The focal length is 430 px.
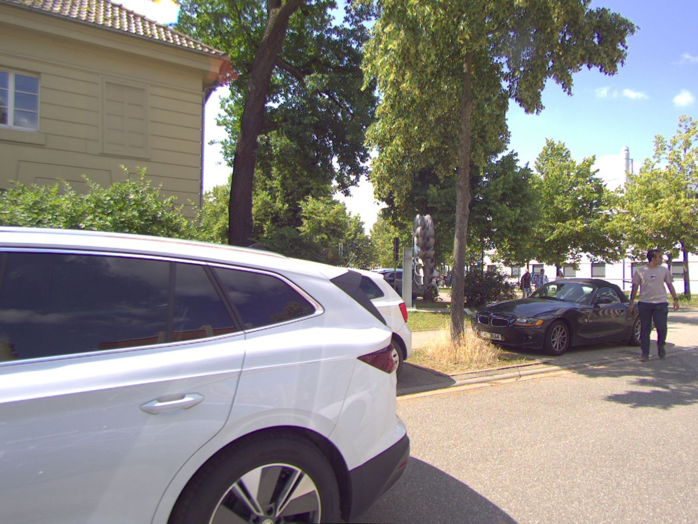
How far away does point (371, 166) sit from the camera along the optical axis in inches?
301

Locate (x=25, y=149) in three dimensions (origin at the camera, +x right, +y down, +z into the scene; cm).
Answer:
(-864, -287, 1151)

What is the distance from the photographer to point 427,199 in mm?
15834

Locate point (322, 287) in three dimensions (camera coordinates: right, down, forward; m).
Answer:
(-0.15, 0.14, 2.39)

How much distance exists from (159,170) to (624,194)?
76.5ft

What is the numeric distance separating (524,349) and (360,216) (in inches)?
1721

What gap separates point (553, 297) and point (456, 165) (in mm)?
3130

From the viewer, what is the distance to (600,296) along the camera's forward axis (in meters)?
8.04

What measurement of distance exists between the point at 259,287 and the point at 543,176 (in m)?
27.2

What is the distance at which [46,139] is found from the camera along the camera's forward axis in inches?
462

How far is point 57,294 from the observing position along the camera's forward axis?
1656 millimetres

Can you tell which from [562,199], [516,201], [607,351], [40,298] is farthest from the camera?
[562,199]

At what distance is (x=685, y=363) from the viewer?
6.76 metres

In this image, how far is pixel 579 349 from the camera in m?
7.63

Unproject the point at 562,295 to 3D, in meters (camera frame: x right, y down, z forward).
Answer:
(4.10, 0.62, 8.23)

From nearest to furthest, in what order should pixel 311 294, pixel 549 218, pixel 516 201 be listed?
pixel 311 294
pixel 516 201
pixel 549 218

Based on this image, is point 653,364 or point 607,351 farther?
point 607,351

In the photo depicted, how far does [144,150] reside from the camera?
12905 mm

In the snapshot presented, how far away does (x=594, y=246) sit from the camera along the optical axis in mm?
26056

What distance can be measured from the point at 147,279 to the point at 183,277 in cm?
15

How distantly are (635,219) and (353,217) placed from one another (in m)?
31.1

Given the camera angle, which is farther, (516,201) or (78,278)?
(516,201)

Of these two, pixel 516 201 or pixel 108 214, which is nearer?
pixel 108 214
